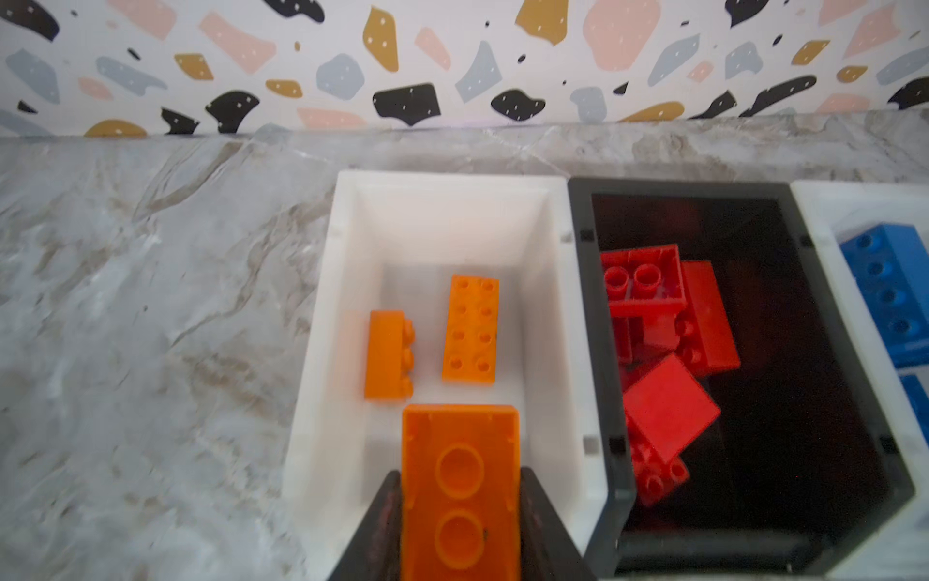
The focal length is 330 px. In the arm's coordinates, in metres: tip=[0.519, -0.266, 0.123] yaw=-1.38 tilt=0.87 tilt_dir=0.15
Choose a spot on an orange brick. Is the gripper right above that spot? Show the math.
Orange brick: pixel (460, 448)
Where the gripper would land: (455, 495)
Error right in the picture: about 0.001 m
Error up in the picture: about 0.011 m
Picture right, in the arm's axes = (cos(yaw), sin(yaw)) = (cos(-1.38), sin(-1.38)) = (0.190, -0.982)
Picture up, in the arm's axes = (-sin(yaw), cos(yaw)) = (0.982, 0.190)
Move = error right * picture right + error up * picture up = 0.001 * (0.190, -0.982) + 0.011 * (0.982, 0.190) = (0.011, 0.001) m
Goal = tip + move = (0.519, -0.266) + (0.011, 0.001) = (0.530, -0.265) m
Distance to move = sqrt(0.011^2 + 0.001^2) = 0.011 m
Lined up (within 0.02 m)? 0.011 < 0.02, so yes
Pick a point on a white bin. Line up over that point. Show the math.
White bin: pixel (448, 178)
Where the gripper would land: (455, 495)
Error right in the picture: about -0.002 m
Error up in the picture: about 0.134 m
Picture right, in the arm's axes = (cos(yaw), sin(yaw)) = (cos(-1.38), sin(-1.38)) = (0.190, -0.982)
Picture up, in the arm's axes = (-sin(yaw), cos(yaw)) = (0.982, 0.190)
Move = error right * picture right + error up * picture up = -0.002 * (0.190, -0.982) + 0.134 * (0.982, 0.190) = (0.131, 0.027) m
Goal = tip + move = (0.519, -0.266) + (0.131, 0.027) = (0.650, -0.239) m
Distance to move = sqrt(0.131^2 + 0.027^2) = 0.134 m
Lined up before moving (within 0.02 m)? 0.134 >= 0.02, so no
